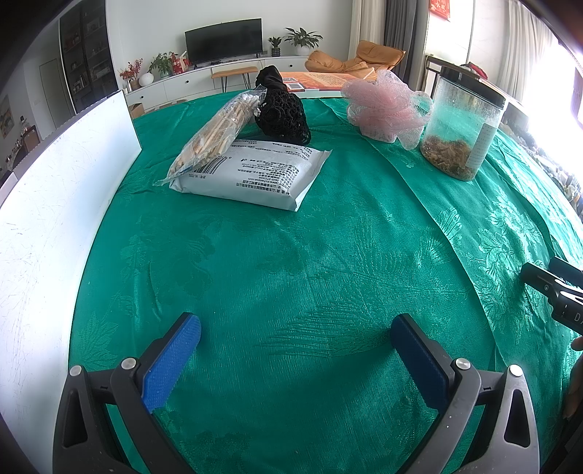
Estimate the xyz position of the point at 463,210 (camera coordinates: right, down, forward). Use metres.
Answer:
(0.161, -0.039, 0.169)

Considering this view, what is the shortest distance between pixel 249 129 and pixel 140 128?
26.5 cm

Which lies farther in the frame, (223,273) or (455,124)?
(455,124)

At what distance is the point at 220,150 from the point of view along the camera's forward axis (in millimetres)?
144

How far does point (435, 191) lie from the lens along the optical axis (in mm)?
182

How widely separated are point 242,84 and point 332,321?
2.70 m

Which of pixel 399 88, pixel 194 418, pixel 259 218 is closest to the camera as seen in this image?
pixel 194 418

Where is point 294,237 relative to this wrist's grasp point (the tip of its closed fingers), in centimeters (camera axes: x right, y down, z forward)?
(0.0, -4.3, 1.7)

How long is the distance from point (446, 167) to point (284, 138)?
0.18 m

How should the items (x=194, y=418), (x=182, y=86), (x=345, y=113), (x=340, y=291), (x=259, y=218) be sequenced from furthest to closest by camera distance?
1. (x=182, y=86)
2. (x=345, y=113)
3. (x=259, y=218)
4. (x=340, y=291)
5. (x=194, y=418)

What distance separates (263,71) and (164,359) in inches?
11.27

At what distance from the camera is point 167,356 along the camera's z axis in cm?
7.2

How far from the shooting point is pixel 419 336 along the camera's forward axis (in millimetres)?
82

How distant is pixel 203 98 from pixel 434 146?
44.6 centimetres

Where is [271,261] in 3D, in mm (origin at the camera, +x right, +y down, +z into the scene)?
(-14, 7, 136)

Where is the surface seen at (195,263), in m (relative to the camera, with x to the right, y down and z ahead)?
(-0.064, 0.008, 0.134)

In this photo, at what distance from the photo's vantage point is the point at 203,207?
0.17 metres

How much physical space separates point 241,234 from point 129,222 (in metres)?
0.11

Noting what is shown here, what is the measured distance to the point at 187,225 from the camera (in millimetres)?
154

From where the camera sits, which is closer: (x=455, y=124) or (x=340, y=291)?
(x=340, y=291)

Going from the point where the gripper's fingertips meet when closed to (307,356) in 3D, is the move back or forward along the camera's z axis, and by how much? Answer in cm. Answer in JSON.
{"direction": "back", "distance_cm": 2.7}

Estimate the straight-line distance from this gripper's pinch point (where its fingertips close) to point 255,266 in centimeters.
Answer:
3.4

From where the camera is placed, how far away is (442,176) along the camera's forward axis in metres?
0.20

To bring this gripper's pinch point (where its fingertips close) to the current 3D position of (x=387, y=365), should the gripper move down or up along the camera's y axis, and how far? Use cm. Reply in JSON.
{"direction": "down", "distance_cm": 2.5}

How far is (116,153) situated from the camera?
183 millimetres

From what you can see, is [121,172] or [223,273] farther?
[121,172]

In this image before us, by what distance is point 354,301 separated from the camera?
12.1 centimetres
